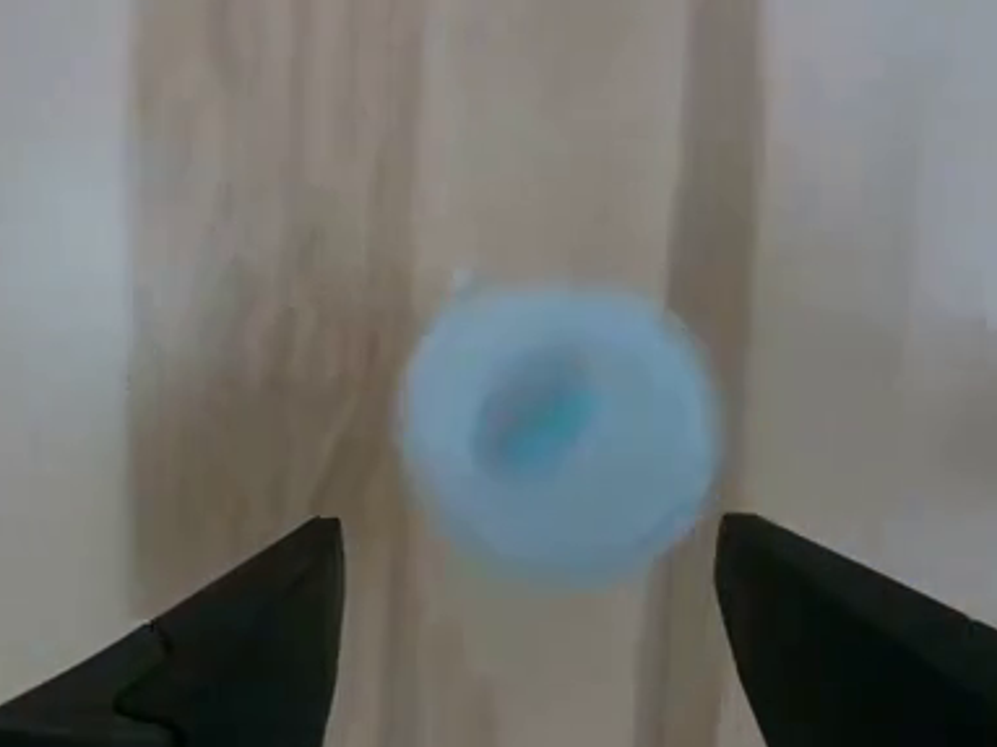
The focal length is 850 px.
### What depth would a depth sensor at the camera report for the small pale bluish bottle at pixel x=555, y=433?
5.8 inches

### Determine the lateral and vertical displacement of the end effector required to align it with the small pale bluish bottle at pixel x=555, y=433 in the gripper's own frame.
right by 0.3 inches / up by 0.1 inches

